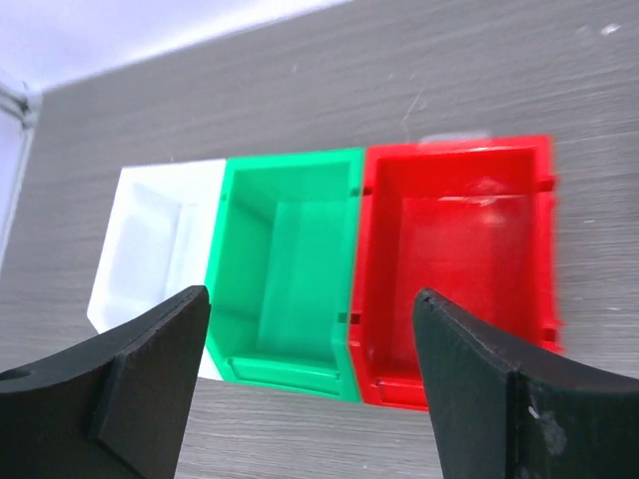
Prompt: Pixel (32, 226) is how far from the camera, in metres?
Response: 0.565

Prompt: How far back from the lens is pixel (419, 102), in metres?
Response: 0.395

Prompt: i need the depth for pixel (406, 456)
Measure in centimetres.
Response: 31.8

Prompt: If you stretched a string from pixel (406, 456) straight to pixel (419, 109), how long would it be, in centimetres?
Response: 29.1

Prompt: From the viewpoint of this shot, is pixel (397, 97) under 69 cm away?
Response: Yes.

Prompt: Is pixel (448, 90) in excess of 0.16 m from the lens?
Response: Yes.

